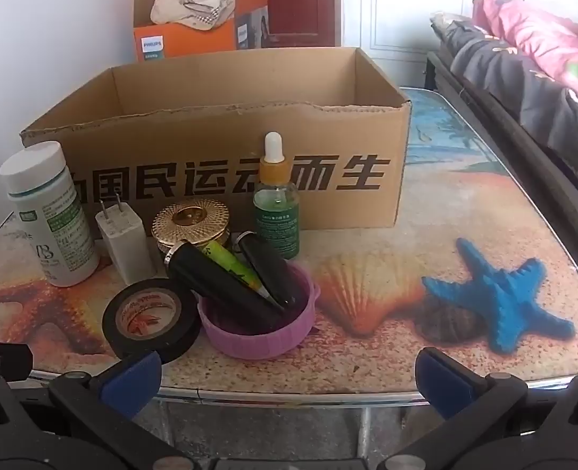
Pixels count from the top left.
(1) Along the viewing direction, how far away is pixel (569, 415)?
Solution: Roughly 58 millimetres
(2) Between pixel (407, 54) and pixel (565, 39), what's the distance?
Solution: Roughly 1394 millimetres
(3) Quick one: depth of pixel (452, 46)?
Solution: Roughly 918 millimetres
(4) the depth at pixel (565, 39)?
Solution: Roughly 683 millimetres
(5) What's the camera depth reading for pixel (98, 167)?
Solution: Roughly 289 millimetres
